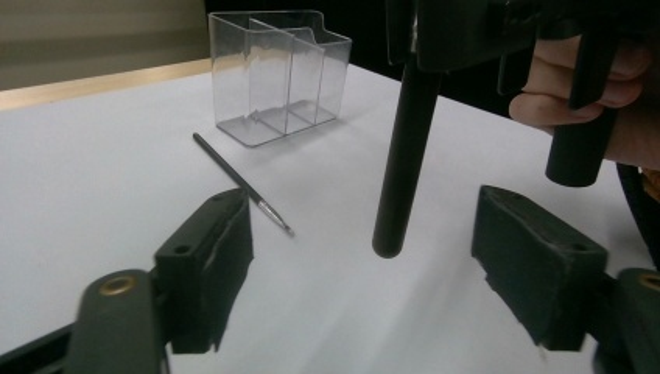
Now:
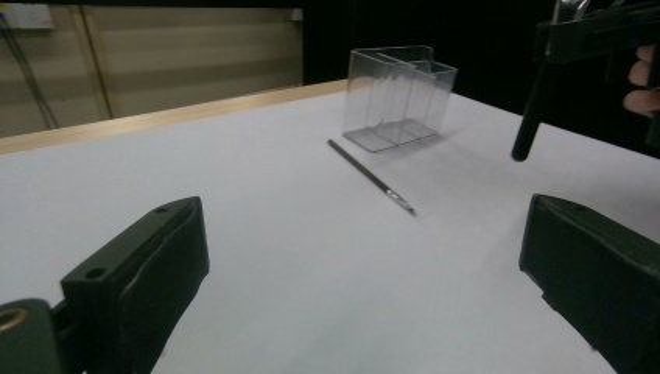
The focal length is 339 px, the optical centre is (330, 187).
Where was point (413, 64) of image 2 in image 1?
[290, 32]
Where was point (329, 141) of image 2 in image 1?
[194, 135]
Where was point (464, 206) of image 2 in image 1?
[359, 214]
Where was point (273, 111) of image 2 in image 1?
[125, 96]
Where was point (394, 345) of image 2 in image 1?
out of view
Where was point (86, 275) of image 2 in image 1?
on the gripper
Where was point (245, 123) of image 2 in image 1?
[76, 115]
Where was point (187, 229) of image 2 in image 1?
on the gripper
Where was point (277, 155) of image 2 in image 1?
[114, 159]
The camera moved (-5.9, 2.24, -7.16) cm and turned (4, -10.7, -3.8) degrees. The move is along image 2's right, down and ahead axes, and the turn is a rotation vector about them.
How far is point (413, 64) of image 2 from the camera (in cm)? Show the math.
Same point in image 1: (290, 32)
Lens distortion: small
Without the rotation = (290, 32) rotated by (-4, 10.7, 3.8) degrees = (363, 60)
Shift in x = 363 − 413 = -50 px
Pixels from centre = 363 − 330 = 33 px
Depth = (focal length × move right − pixels from centre × move ahead) / shift = (339 × (-5.9) − 33 × (-7.16)) / (-50) = (-2000.1 − (-236.28)) / (-50) = -1763.82 / (-50) = 35.3 cm
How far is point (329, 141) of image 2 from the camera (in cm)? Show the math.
Same point in image 1: (194, 135)
Lens distortion: small
Without the rotation = (194, 135) rotated by (-4, 10.7, 3.8) degrees = (267, 155)
Shift in x = 267 − 329 = -62 px
Pixels from centre = 267 − 330 = -63 px
Depth = (focal length × move right − pixels from centre × move ahead) / shift = (339 × (-5.9) − (-63) × (-7.16)) / (-62) = (-2000.1 − 451.08) / (-62) = -2451.18 / (-62) = 39.5 cm
